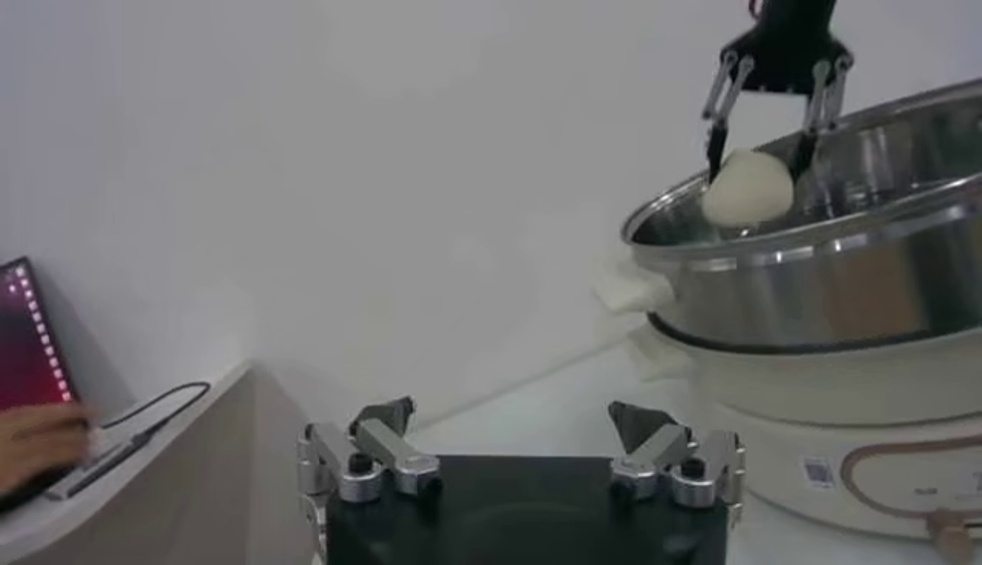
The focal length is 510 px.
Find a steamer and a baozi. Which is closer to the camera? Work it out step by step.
Steamer: at (829, 277), depth ~ 27.5 cm
Baozi: at (748, 186), depth ~ 39.7 cm
Comparison: 27.5 < 39.7
Closer: steamer
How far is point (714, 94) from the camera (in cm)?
39.1
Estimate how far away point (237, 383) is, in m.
0.728
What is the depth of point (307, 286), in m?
0.705
